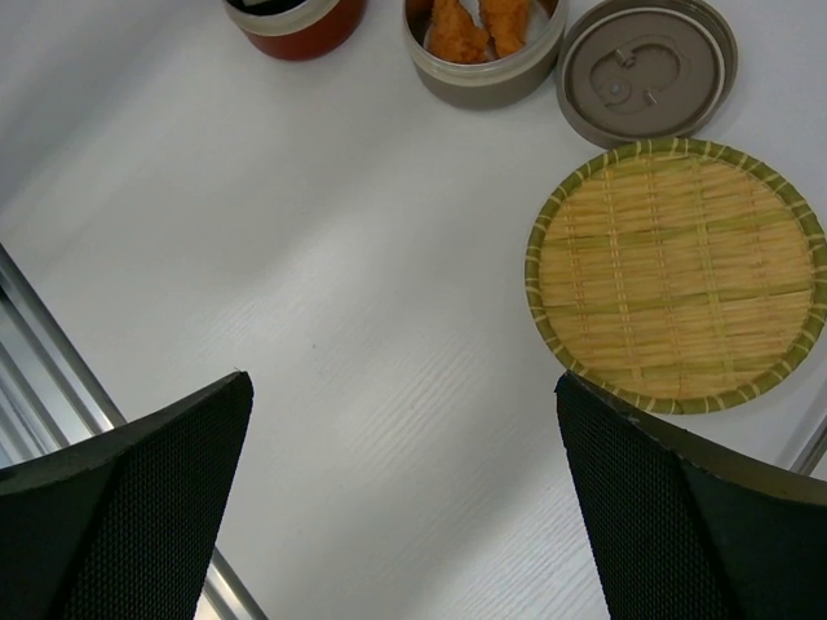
1. Figure out the distance from the fingertips to the food at pixel [455, 38].
About 0.30 meters.
2. How far ahead of the fingertips, along the gripper's axis, is the gray lid?
About 0.28 meters.
3. Relative to the gripper, how far over to the left or right is the woven plate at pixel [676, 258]?
0.18 meters right.
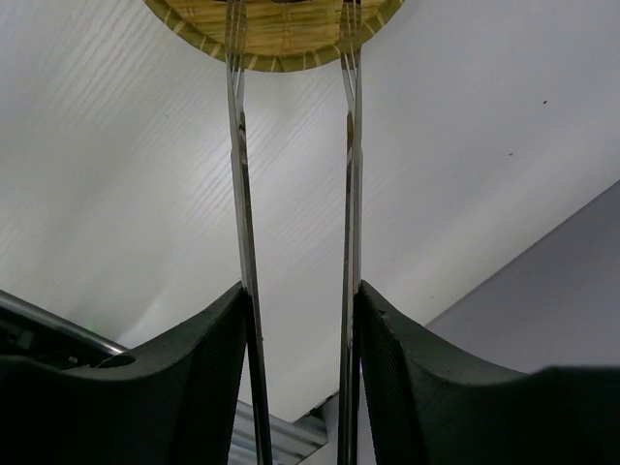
4. Figure out the distance from the fingertips to the round yellow woven plate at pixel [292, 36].
About 0.16 meters.
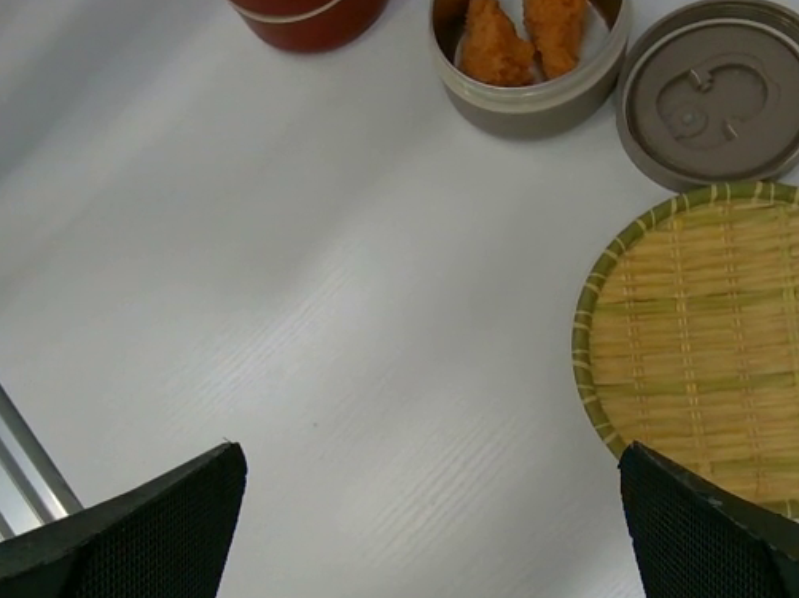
5. Figure out the distance from the fingertips to the food at pixel [495, 53].
About 0.30 meters.
